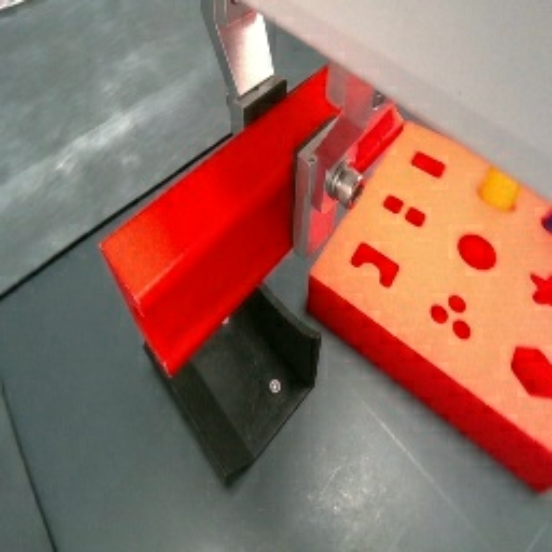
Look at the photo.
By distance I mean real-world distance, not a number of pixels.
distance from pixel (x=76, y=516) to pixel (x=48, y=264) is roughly 8.9 inches
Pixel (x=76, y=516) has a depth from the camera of 10.8 inches.
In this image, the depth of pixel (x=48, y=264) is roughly 15.6 inches.
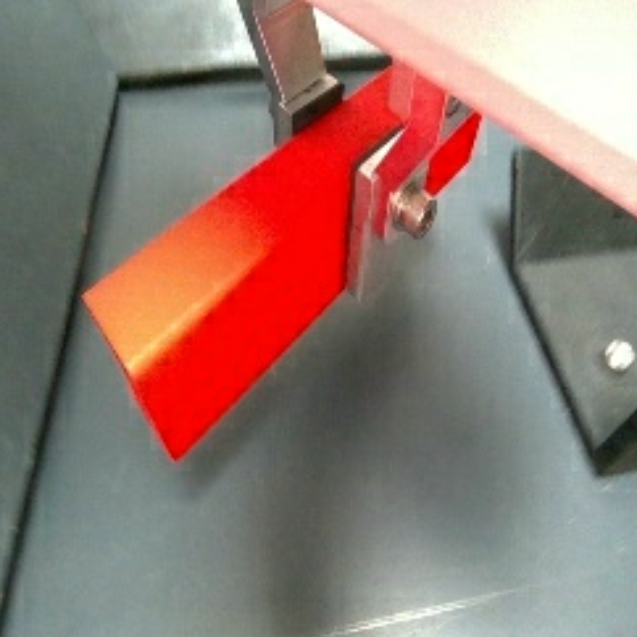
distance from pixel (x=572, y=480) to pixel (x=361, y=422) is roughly 3.2 inches
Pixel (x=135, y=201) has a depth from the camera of 8.7 inches.
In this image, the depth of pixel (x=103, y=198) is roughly 8.6 inches.
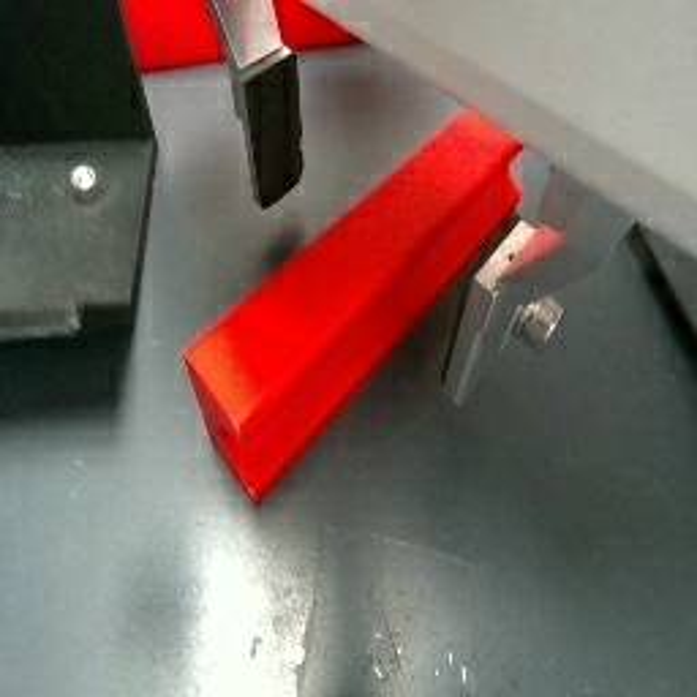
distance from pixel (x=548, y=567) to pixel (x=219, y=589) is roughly 3.7 inches
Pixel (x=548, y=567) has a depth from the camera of 4.9 inches.
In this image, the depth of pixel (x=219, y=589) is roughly 4.6 inches.
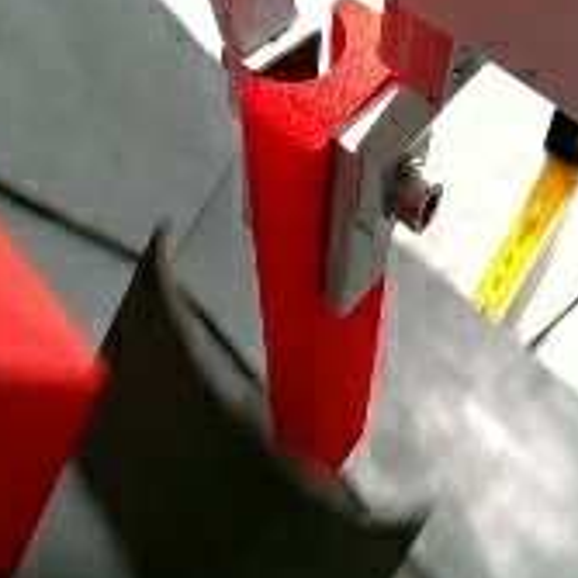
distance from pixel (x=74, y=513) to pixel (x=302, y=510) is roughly 3.2 inches
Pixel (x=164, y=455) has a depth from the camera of 6.8 inches.
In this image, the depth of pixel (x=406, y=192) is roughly 4.2 inches.
